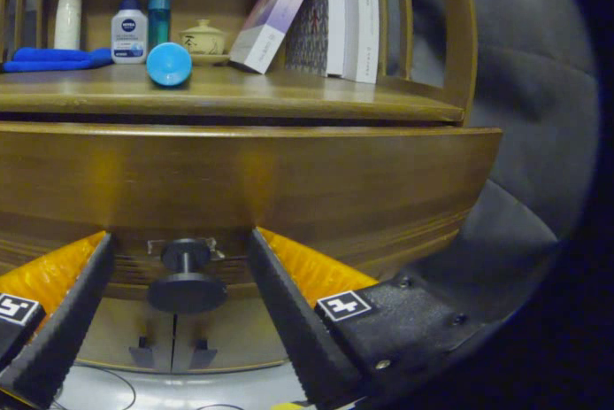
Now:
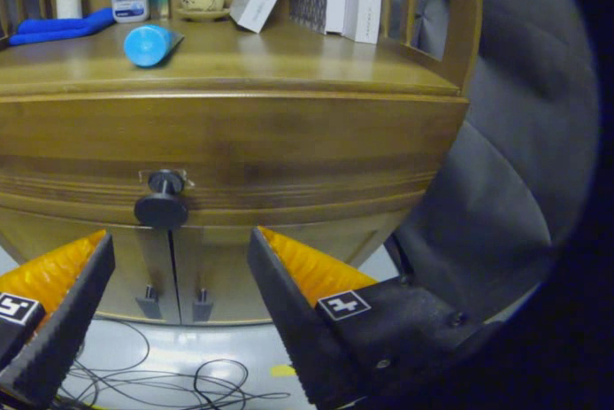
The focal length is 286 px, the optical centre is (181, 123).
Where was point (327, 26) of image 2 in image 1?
[328, 68]
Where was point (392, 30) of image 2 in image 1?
[390, 68]
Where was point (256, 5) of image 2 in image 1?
[262, 45]
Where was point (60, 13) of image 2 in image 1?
[58, 46]
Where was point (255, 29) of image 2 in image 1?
[260, 69]
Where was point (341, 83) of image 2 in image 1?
[364, 107]
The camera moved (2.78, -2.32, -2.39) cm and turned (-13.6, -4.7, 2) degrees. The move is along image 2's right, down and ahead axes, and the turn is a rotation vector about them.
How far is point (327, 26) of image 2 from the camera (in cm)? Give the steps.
Same point in image 1: (328, 68)
Lens distortion: too large to triangulate
Depth by eye ≈ 31.6 cm
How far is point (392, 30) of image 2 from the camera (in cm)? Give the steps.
Same point in image 1: (390, 68)
Lens distortion: too large to triangulate
Depth by eye ≈ 25.8 cm
